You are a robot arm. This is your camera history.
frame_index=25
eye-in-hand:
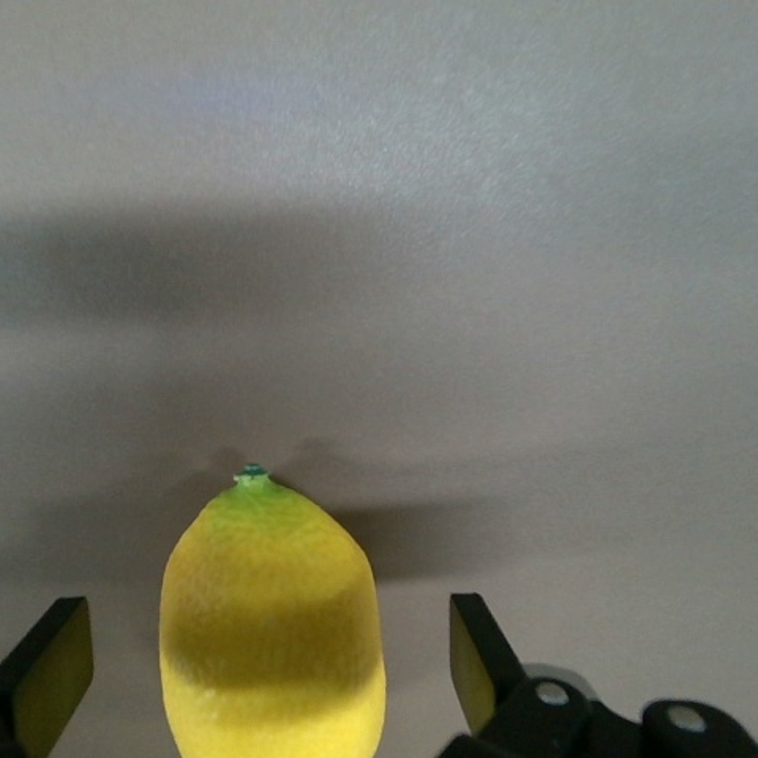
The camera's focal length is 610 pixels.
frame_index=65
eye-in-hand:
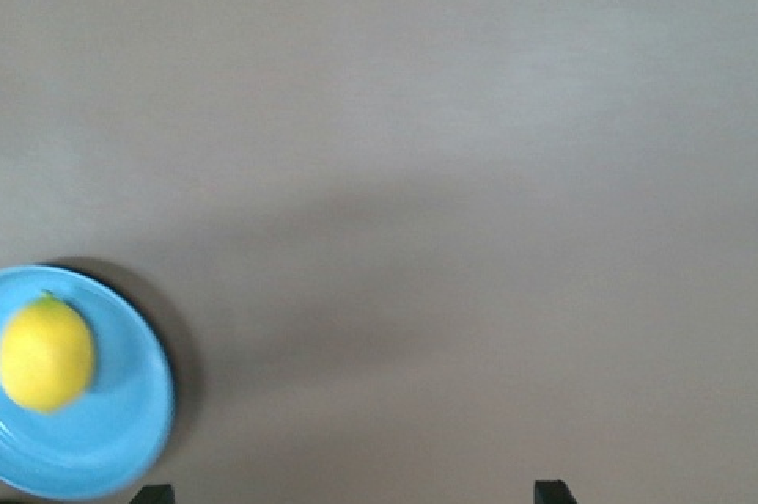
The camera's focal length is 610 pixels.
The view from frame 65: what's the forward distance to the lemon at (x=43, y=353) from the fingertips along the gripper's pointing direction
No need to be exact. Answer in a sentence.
The lemon at (x=43, y=353) lies ahead of the gripper tips, along the gripper axis, by 0.27 m.
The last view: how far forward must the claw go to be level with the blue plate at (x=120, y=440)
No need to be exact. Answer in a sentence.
The along-axis distance from the fingertips to the blue plate at (x=120, y=440) works out to 0.33 m.
